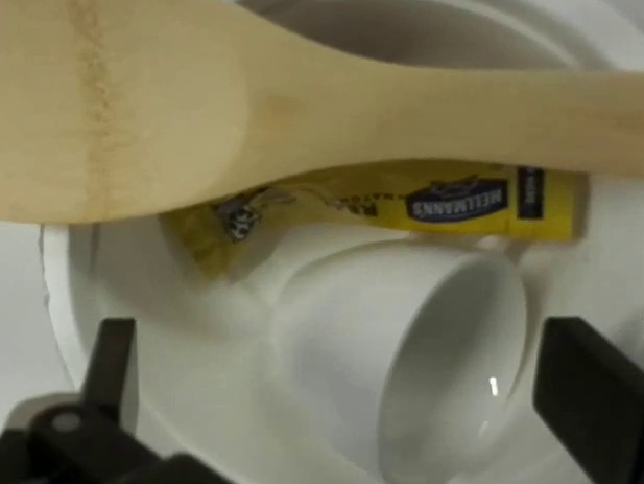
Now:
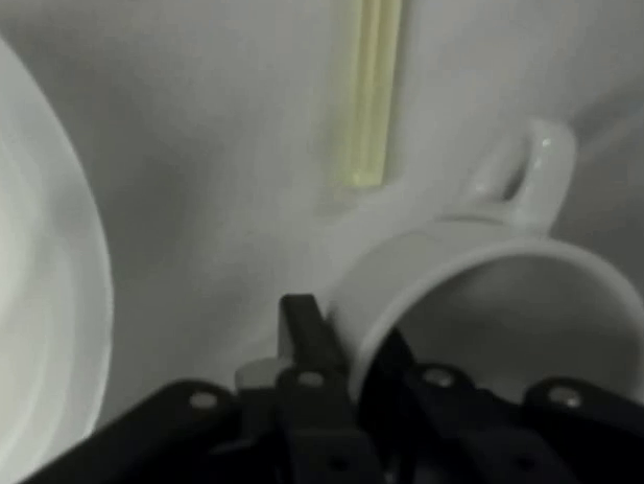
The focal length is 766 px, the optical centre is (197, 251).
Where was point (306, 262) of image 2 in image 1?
out of view
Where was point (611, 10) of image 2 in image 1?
out of view
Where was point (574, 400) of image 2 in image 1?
on the gripper
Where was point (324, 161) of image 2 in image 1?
out of view
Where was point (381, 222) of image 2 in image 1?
out of view
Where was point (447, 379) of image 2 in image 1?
on the gripper
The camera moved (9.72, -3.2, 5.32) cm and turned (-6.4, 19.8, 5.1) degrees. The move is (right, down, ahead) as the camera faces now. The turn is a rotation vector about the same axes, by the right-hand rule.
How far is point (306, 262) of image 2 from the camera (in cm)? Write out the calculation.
In image 1: out of view, so can't triangulate
Depth ≈ 20.1 cm
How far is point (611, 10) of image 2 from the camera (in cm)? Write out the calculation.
In image 1: out of view, so can't triangulate
Depth ≈ 18.4 cm
